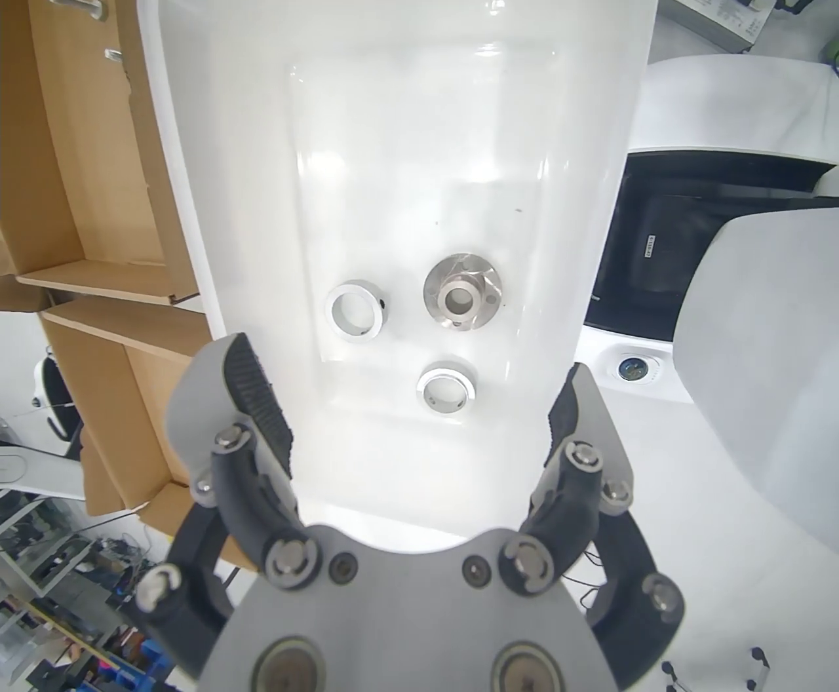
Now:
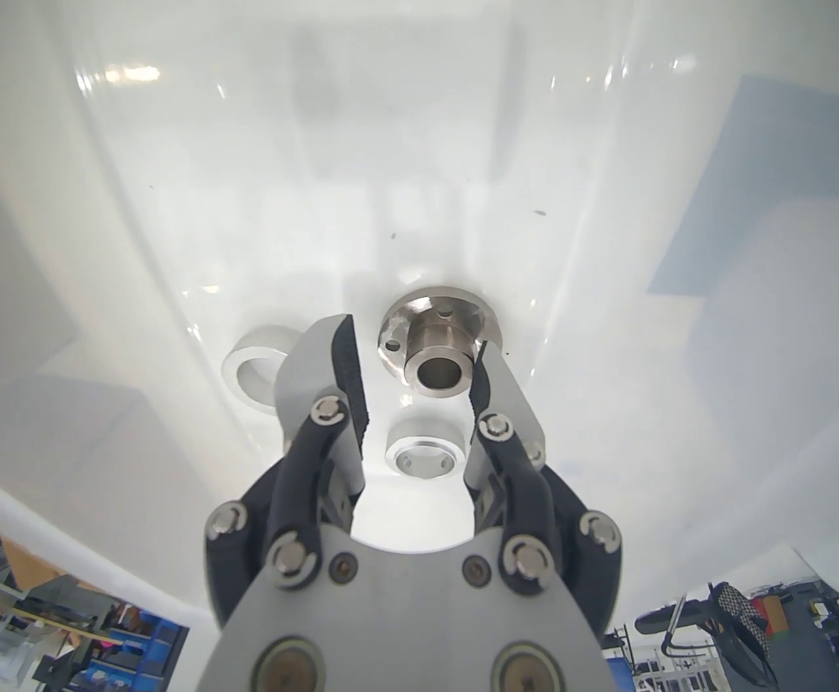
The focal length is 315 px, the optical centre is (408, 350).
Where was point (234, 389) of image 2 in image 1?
[328, 319]
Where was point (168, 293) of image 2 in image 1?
[305, 253]
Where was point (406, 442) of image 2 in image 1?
[431, 374]
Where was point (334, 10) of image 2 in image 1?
[420, 112]
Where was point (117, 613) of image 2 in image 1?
[121, 636]
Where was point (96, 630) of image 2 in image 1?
[98, 647]
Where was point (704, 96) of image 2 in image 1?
[605, 143]
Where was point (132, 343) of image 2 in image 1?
[271, 287]
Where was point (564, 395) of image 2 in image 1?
[550, 345]
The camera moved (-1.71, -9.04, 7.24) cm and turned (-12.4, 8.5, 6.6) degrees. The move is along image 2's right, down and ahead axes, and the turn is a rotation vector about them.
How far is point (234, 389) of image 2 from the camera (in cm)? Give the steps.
Same point in image 1: (328, 319)
Lens distortion: small
Corrected for the turn = (328, 319) rotated by (12.4, -8.5, -6.6) degrees = (263, 257)
Parallax in y = 257 - 389 = -132 px
Pixels from centre = 257 - 350 = -93 px
Depth = (focal length * move down - pixels from centre * move ahead) / parallax = (315 * (-9.04) - (-93) * 7.24) / (-132) = (-2847.6 - (-673.32)) / (-132) = -2174.28 / (-132) = 16.5 cm
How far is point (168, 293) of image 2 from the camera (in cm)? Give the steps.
Same point in image 1: (305, 253)
Lens distortion: too large to triangulate
Depth by eye ≈ 14.2 cm
